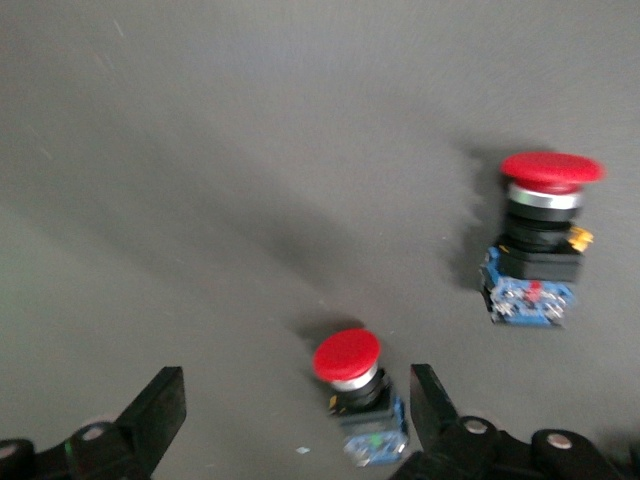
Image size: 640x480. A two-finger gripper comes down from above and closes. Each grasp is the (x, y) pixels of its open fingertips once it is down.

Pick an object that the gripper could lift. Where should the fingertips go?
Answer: [[466, 233], [610, 237]]

